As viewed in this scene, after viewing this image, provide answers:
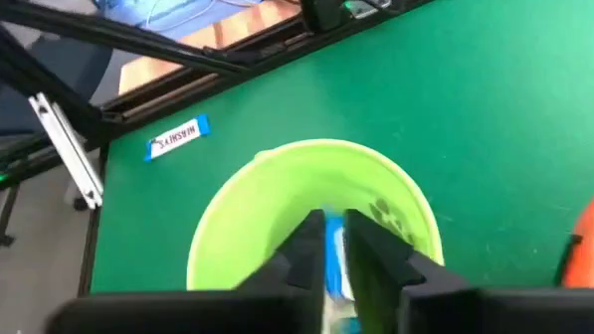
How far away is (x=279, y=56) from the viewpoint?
447mm

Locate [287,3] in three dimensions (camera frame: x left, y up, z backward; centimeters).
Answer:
(1.6, 26.9, -53.2)

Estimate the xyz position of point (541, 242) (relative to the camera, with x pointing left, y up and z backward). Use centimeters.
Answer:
(-19.2, -5.9, -24.5)

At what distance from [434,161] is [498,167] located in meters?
0.06

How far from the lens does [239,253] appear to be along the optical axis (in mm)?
241

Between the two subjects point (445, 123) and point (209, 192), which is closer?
point (445, 123)

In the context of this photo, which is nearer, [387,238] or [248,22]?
[387,238]

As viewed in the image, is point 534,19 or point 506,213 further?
point 534,19

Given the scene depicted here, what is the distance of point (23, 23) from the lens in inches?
13.75

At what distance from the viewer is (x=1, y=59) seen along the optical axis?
0.37 metres

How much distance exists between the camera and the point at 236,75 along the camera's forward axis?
45.3 centimetres

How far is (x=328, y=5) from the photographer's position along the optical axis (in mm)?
411

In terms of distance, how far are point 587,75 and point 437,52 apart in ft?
0.48

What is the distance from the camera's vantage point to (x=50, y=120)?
16.60 inches

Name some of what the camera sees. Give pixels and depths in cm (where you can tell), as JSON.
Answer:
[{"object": "green bucket", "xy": [283, 197], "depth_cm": 25.6}, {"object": "blue-and-white candy", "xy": [334, 249]}]

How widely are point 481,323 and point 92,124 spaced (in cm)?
54.0

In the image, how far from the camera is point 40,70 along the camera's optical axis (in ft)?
1.32

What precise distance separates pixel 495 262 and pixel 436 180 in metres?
0.09
